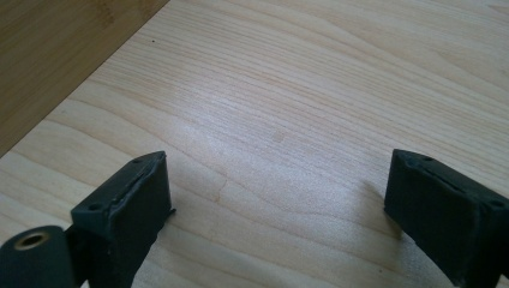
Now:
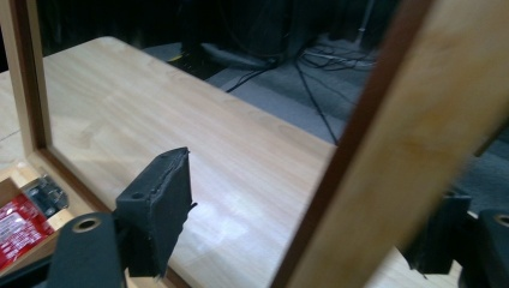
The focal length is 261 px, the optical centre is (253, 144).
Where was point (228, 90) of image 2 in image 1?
out of view
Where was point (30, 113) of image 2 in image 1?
out of view
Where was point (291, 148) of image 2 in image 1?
out of view
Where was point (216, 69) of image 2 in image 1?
out of view
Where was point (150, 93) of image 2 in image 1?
out of view
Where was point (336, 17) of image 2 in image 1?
out of view
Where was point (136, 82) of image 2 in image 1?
out of view
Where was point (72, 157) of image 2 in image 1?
out of view
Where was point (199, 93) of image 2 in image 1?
out of view
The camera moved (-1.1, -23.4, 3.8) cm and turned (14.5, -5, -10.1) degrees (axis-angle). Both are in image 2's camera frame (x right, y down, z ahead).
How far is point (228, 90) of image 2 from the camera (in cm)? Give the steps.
Match in image 1: out of view, so can't triangulate
Depth by eye ≈ 147.5 cm
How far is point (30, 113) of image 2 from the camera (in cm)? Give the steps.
Match in image 1: out of view, so can't triangulate
Depth by eye ≈ 17.2 cm
